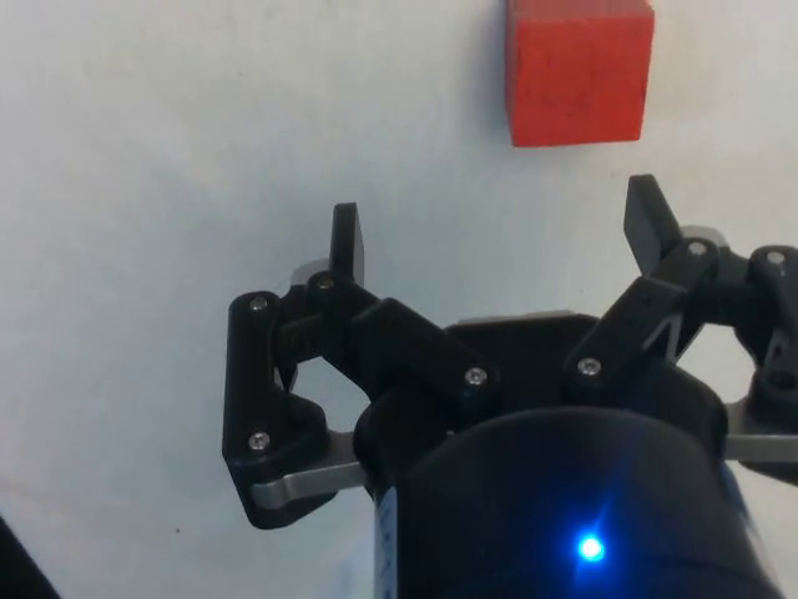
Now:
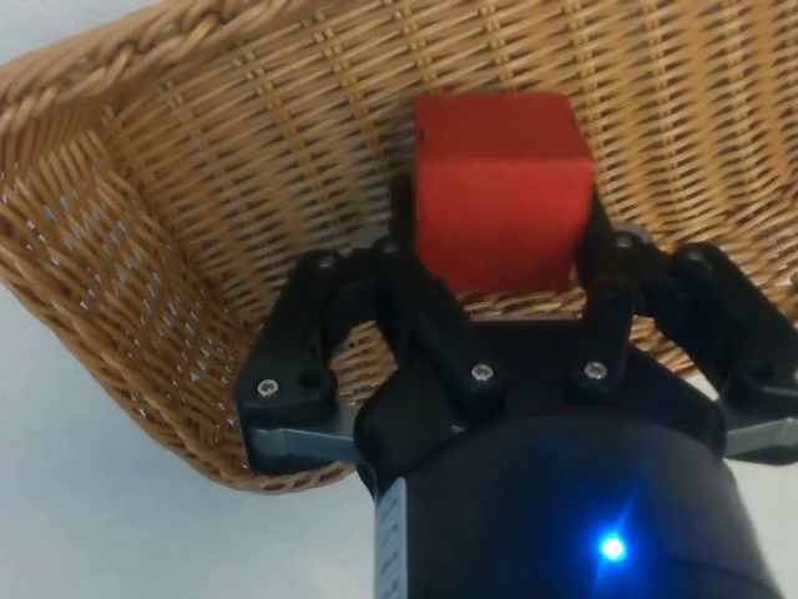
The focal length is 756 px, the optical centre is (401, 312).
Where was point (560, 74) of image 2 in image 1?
out of view
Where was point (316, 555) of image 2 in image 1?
[187, 129]
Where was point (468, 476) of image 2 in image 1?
moved
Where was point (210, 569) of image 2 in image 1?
[60, 143]
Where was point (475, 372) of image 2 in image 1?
moved
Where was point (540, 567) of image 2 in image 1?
on the gripper
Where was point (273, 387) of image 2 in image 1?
moved
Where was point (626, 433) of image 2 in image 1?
on the gripper
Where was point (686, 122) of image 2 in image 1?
out of view
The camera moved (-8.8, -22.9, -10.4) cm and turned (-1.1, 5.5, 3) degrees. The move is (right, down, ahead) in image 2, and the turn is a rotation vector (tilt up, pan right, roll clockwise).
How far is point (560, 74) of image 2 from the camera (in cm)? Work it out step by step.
In image 1: out of view, so can't triangulate
Estimated depth ≈ 25.8 cm
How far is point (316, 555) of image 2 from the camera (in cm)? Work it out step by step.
In image 1: (187, 129)
Lens distortion: small
With the camera's turn undone = (187, 129) rotated by (1.1, -5.5, -3) degrees = (95, 121)
Shift in y = 121 − 555 = -434 px
Pixels from centre = 121 − 312 = -191 px
Depth = (focal length × move down − pixels from centre × move ahead) / shift = (756 × (-22.9) − (-191) × (-10.4)) / (-434) = (-17312.4 − 1986.4) / (-434) = -19298.8 / (-434) = 44.5 cm
